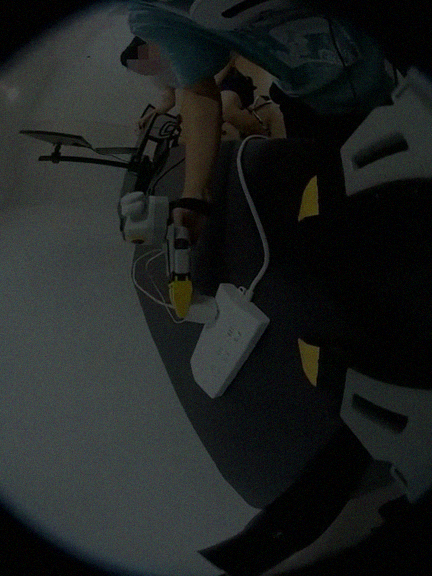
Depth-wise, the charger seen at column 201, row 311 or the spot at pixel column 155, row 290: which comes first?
The charger seen at column 201, row 311
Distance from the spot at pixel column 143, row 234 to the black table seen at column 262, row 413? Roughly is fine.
About 33 centimeters
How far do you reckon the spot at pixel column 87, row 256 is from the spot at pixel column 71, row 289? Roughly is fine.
About 36 centimeters
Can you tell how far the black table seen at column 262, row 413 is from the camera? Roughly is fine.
About 25 centimeters
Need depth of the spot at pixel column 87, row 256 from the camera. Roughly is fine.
About 99 centimeters
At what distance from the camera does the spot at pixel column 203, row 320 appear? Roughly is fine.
About 28 centimeters
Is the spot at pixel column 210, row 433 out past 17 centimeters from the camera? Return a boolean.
True
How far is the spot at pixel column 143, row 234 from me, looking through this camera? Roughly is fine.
About 25 centimeters
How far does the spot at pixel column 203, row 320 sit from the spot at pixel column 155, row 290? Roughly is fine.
About 42 centimeters
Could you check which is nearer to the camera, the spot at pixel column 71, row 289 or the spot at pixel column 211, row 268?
The spot at pixel column 211, row 268
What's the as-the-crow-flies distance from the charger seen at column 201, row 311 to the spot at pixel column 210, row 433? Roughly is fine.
About 35 centimeters
